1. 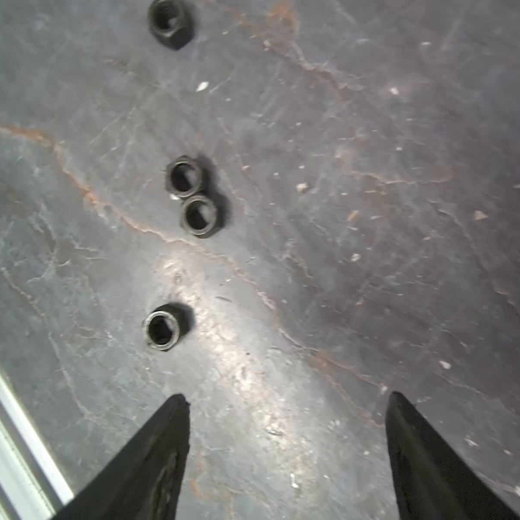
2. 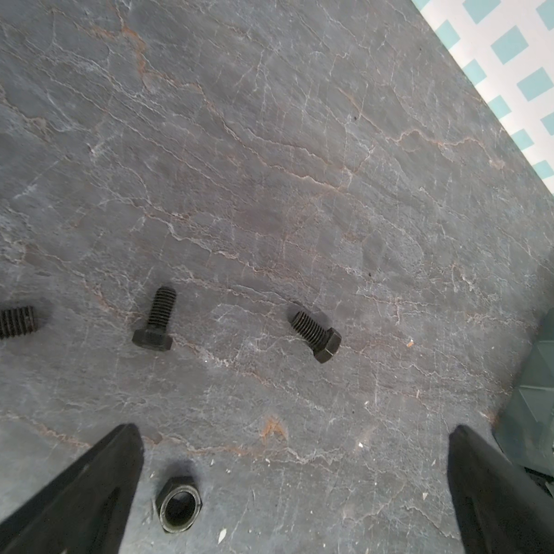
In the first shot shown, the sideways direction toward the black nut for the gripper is left.
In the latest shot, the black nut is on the left.
